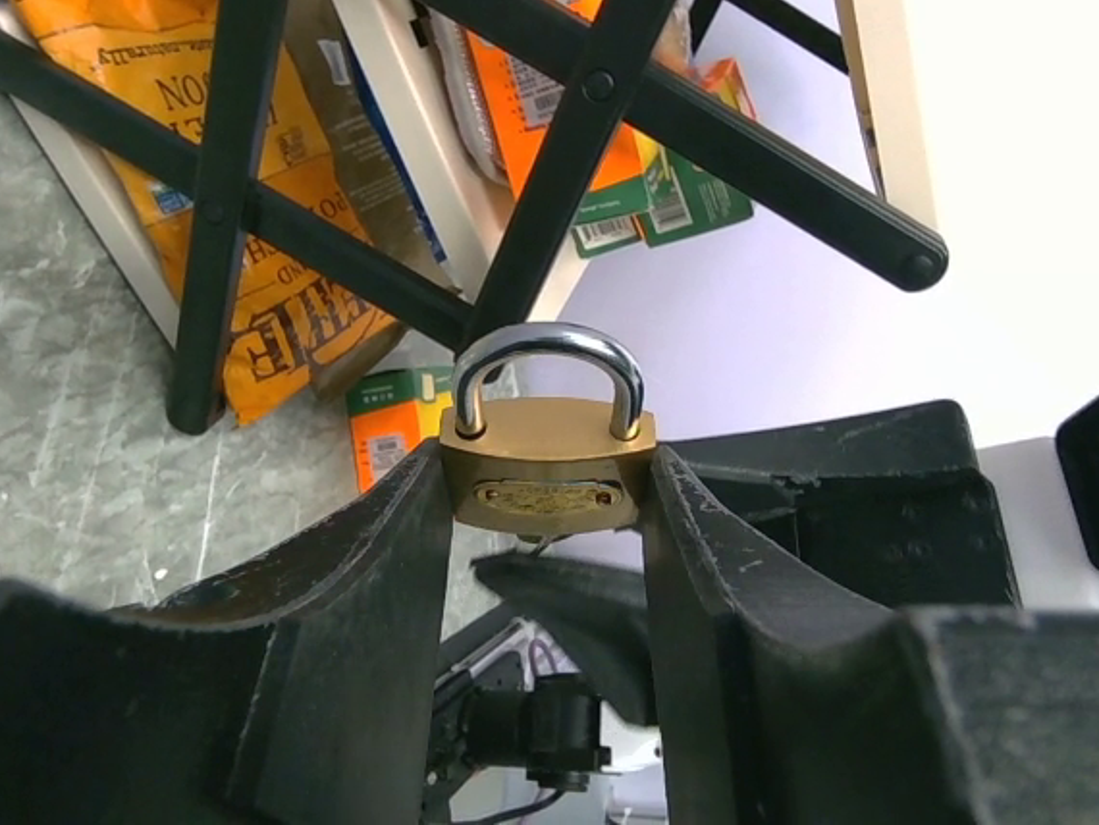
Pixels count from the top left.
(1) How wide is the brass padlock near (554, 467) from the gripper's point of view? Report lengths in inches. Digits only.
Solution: 1.4
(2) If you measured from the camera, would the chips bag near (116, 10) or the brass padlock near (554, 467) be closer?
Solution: brass padlock
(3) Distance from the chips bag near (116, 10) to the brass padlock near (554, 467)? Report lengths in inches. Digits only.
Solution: 16.6
